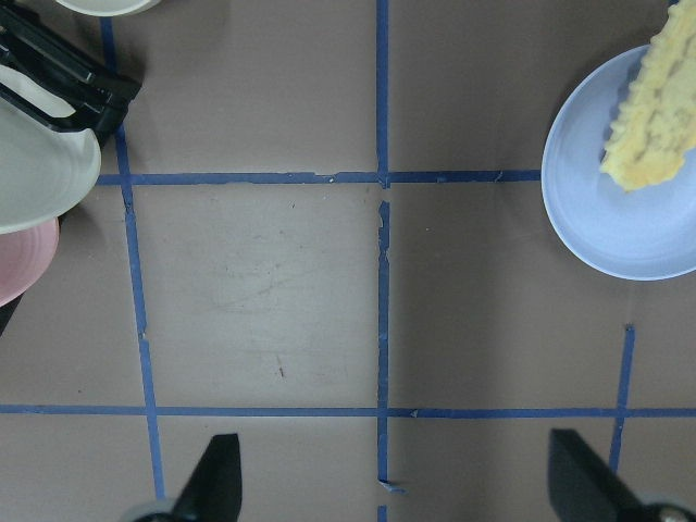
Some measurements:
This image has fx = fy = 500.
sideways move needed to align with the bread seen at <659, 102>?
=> right: 24.5 centimeters
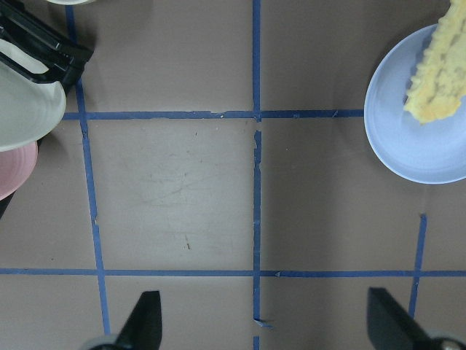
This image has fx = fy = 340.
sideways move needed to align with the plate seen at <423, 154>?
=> right: 24.6 centimeters
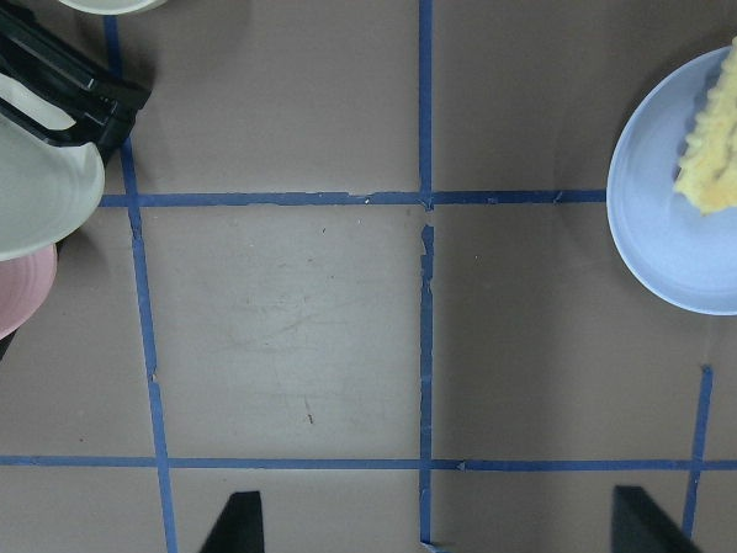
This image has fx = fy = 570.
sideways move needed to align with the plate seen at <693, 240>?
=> right: 23.4 centimeters
